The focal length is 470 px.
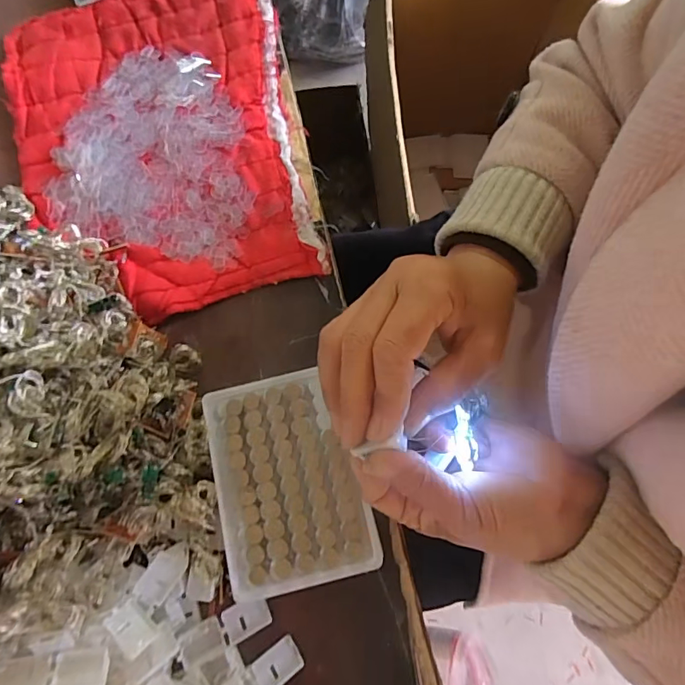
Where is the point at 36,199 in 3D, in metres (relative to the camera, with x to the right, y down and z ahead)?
(-0.242, -0.115, 0.370)

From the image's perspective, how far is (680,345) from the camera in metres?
0.182

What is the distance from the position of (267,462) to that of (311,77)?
1.225 m

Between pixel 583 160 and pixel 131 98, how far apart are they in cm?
35.2

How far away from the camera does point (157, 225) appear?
359 mm

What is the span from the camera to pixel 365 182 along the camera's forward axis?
1.036 meters

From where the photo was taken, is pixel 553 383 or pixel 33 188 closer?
pixel 553 383

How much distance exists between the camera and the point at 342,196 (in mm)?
1038

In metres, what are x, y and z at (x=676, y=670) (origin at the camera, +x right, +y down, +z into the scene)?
(0.166, 0.161, 0.239)

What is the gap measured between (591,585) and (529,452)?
68mm

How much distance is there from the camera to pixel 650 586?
9.34 inches

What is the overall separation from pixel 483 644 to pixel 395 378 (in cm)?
57.8

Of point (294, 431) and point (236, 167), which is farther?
point (236, 167)

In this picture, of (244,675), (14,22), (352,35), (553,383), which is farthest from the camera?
(352,35)

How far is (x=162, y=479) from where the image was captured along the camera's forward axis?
310 millimetres

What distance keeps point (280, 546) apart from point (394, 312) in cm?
17.1

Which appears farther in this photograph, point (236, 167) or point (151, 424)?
point (236, 167)

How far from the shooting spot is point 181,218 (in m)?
0.360

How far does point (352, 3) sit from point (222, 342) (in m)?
1.062

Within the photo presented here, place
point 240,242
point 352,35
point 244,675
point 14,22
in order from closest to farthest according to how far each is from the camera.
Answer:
point 244,675, point 240,242, point 14,22, point 352,35

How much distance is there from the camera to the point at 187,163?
14.43 inches

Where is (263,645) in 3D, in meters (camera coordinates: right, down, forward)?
(-0.049, 0.187, 0.308)

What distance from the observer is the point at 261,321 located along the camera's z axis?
350 millimetres
